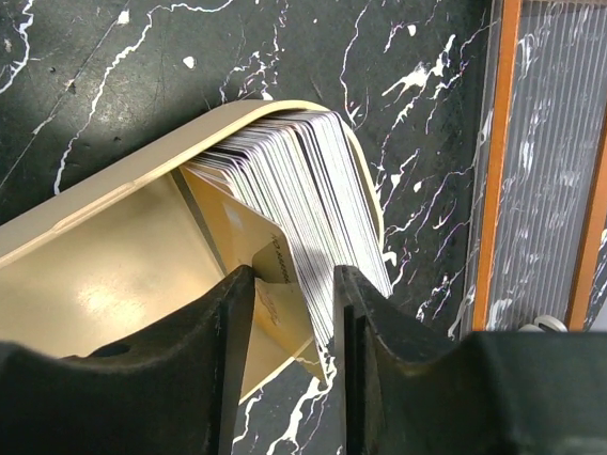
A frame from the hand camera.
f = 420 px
depth of the spot at (203,131) -> Around 5.6in.
Please compute the straight-line distance between the spot at (208,184) and the spot at (155,34). -> Around 2.6in.
Calculate the distance from the spot at (600,179) to the spot at (76,121). -> Around 16.3in.
Please report the distance between the lens and the spot at (76,121). -> Around 6.0in.
Can you tell how far the spot at (155,34) is from the camera? -> Around 6.2in.
